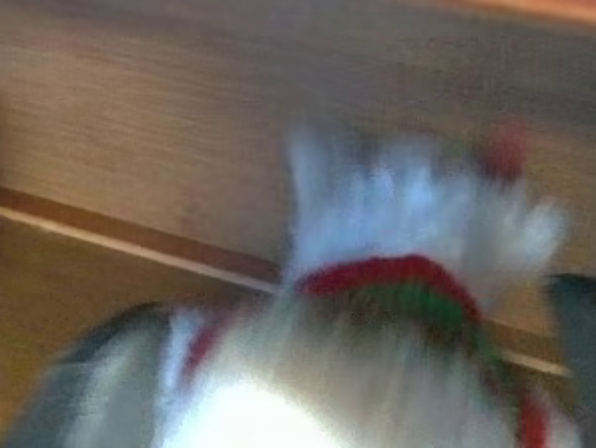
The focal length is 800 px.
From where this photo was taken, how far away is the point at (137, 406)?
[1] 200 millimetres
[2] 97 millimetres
[2] 97 millimetres
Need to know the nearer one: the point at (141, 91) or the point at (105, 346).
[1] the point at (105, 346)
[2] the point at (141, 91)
[1] the point at (105, 346)
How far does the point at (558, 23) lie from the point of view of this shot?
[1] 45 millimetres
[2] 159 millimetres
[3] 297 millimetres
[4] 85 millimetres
[4] 85 millimetres
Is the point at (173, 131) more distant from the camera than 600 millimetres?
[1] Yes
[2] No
[2] No
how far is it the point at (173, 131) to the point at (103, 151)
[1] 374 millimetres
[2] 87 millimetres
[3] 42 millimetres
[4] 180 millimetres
[3] 42 millimetres
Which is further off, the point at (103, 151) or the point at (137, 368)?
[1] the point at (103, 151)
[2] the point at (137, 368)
[1] the point at (103, 151)
